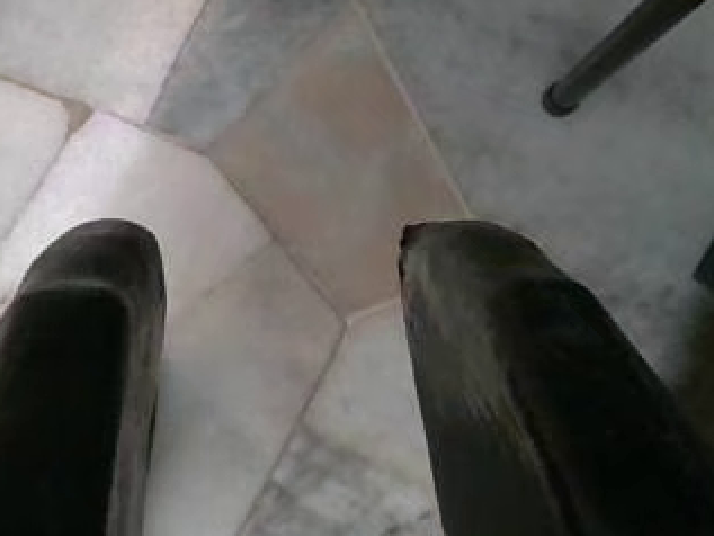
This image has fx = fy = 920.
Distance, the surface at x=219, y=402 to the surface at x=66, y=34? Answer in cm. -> Roughly 28.1 cm in a straight line.
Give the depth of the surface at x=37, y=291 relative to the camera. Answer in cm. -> It's roughly 7.4 cm from the lens.
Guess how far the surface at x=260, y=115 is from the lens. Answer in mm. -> Looks like 633 mm.
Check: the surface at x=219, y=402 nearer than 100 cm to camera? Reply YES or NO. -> YES
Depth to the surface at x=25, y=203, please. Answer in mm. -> Around 602 mm.
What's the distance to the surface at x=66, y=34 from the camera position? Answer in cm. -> Looks like 59.9 cm.
